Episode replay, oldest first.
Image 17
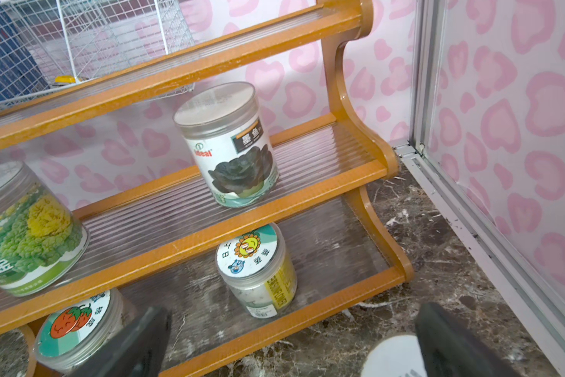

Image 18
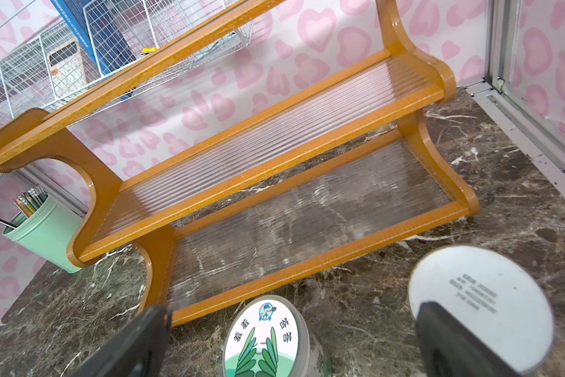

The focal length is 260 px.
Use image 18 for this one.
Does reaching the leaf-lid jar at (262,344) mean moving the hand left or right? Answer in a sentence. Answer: To line up with the leaf-lid jar at (262,344), the gripper must shift left.
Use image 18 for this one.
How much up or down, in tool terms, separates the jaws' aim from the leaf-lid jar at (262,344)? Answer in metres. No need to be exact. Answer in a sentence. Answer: Aligning the fingers with the leaf-lid jar at (262,344), as seen in the wrist camera, takes a vertical move of 0.15 metres down.
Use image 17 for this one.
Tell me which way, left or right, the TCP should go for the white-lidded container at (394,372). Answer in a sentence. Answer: To line up with the white-lidded container at (394,372), the gripper must shift right.
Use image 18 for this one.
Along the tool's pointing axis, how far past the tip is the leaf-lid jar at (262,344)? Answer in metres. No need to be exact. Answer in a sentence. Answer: For the fingertips to be even with the leaf-lid jar at (262,344), the arm must advance 0.09 metres.
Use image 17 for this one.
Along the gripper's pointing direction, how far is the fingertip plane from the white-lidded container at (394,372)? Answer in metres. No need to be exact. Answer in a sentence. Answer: Along the gripper's pointing direction, the white-lidded container at (394,372) lies ahead of the fingertips by 0.05 metres.
